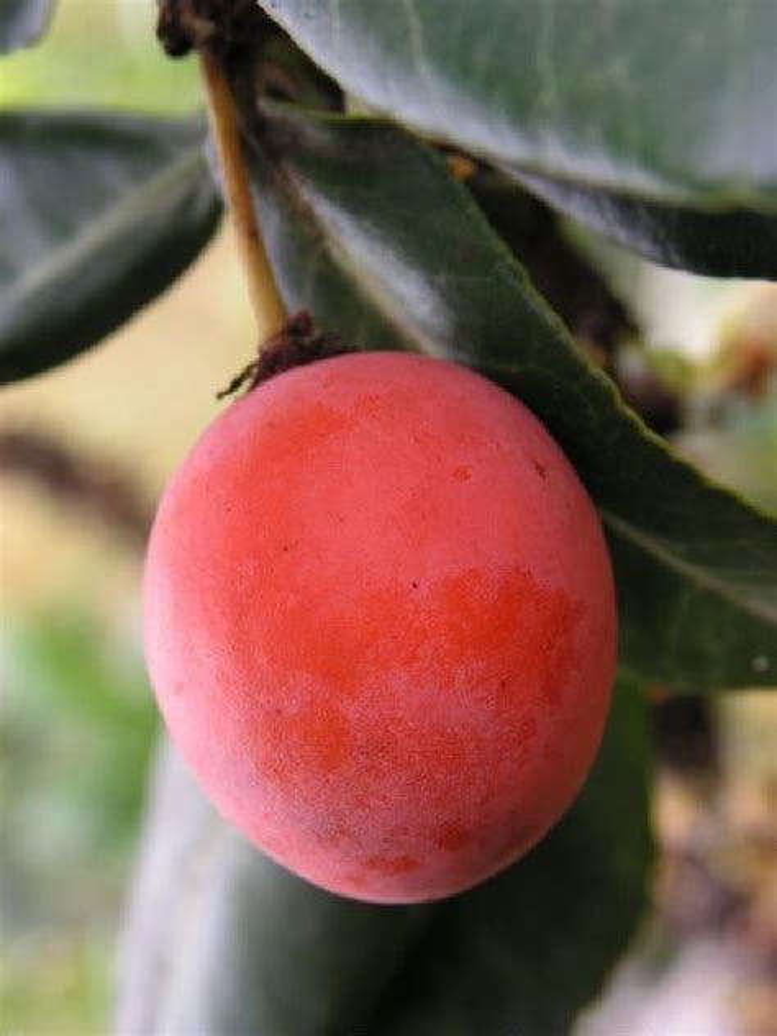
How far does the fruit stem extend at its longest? Around 0.8 inches.
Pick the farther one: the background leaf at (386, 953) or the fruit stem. The background leaf.
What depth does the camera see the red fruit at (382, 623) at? Around 5.0 inches.
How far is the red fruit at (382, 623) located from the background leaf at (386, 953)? Around 2.4 inches.
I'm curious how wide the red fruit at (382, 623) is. Around 1.3 inches.
